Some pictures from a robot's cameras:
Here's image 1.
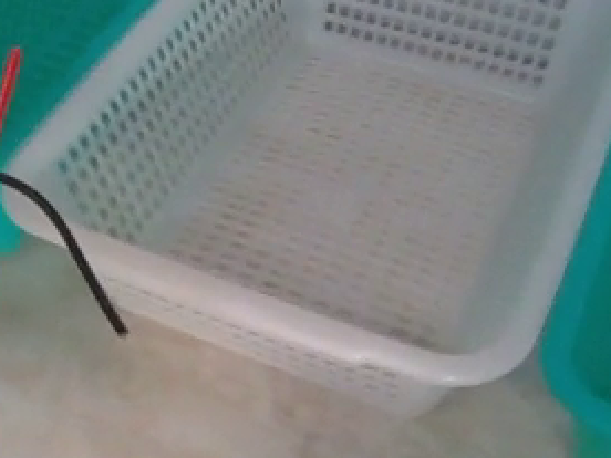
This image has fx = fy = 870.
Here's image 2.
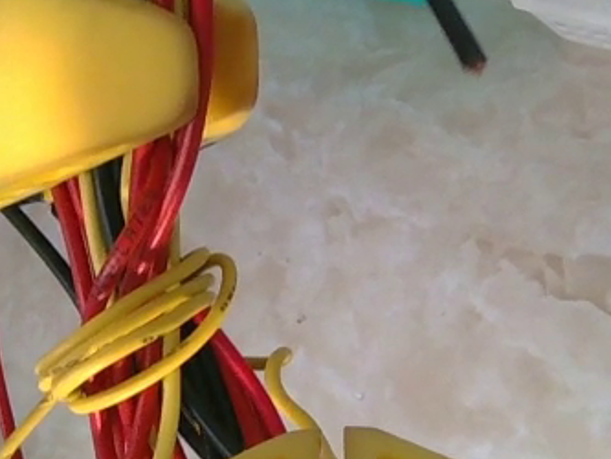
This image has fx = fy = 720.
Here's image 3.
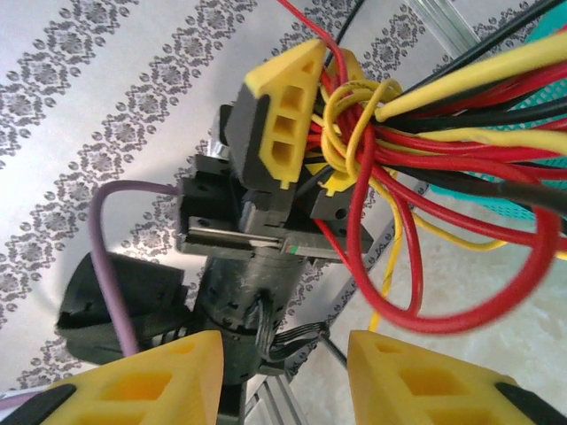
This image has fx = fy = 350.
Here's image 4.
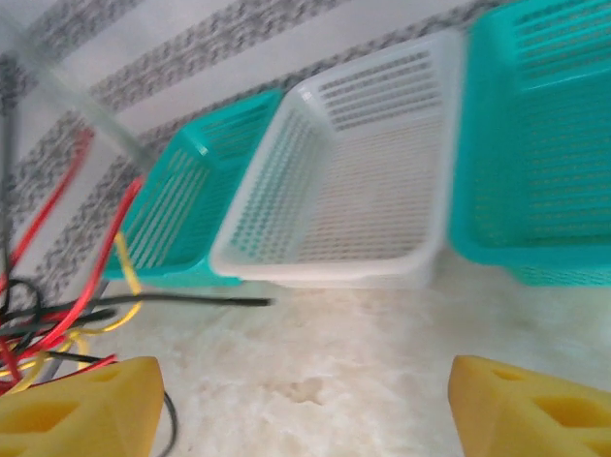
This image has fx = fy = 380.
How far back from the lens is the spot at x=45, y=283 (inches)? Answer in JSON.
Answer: {"result_in": 28.5}
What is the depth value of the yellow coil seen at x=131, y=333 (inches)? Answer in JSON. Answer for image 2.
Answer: {"result_in": 4.6}
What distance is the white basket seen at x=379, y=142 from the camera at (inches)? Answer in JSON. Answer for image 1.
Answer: {"result_in": 23.2}
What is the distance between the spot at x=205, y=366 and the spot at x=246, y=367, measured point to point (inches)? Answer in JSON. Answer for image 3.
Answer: {"result_in": 5.9}
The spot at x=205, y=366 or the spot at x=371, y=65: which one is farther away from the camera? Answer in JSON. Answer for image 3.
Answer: {"result": "spot at x=371, y=65"}
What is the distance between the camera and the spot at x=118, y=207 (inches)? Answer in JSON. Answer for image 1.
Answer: {"result_in": 19.6}
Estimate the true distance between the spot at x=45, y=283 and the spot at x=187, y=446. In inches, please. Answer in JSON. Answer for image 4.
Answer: {"result_in": 19.4}
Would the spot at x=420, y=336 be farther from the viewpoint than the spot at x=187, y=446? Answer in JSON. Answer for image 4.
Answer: {"result": false}
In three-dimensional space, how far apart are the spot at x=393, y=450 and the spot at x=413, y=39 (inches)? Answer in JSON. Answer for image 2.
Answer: {"result_in": 15.4}
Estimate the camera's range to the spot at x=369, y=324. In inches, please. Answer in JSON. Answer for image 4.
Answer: {"result_in": 15.9}
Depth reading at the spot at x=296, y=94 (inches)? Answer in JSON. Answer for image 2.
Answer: {"result_in": 18.7}
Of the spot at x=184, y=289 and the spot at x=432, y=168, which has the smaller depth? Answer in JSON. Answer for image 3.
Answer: {"result": "spot at x=432, y=168"}
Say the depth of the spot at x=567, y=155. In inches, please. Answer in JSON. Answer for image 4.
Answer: {"result_in": 15.6}
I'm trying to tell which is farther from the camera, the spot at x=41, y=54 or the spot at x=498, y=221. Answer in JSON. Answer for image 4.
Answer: {"result": "spot at x=41, y=54"}
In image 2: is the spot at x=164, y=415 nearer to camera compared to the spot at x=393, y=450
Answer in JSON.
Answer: {"result": false}
